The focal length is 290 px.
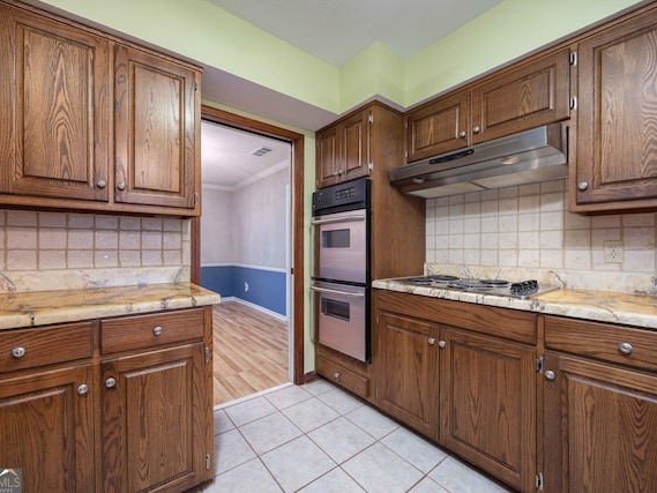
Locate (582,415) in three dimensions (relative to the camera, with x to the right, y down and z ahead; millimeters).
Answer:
(974, 648, 1153)

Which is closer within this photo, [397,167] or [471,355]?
[471,355]

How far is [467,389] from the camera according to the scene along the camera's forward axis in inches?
59.0

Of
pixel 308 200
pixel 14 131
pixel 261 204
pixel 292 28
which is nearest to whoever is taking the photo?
pixel 14 131

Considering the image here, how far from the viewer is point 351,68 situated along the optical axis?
2.13 m

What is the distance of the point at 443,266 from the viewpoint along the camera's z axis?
7.35 ft

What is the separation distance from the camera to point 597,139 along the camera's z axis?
55.0 inches

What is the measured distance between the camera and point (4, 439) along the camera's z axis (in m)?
0.90

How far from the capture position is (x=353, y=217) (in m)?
2.07

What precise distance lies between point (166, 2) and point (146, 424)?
6.58 feet

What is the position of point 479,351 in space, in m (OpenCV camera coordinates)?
(0.74, 0.52, 1.45)

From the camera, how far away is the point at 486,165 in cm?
165

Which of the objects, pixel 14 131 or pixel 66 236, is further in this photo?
pixel 66 236

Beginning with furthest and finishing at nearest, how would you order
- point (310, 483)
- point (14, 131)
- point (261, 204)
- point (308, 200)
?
1. point (261, 204)
2. point (308, 200)
3. point (310, 483)
4. point (14, 131)

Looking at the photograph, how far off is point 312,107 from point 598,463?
236 centimetres

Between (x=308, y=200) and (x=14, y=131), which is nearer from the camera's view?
(x=14, y=131)

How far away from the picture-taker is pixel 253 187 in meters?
5.35

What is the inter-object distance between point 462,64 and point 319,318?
2033mm

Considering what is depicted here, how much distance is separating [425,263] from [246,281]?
13.4ft

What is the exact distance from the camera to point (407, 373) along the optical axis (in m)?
1.78

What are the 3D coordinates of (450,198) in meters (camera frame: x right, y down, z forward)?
(0.92, -0.37, 2.23)

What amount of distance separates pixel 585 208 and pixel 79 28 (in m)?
2.50

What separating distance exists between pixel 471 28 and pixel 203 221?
17.4ft
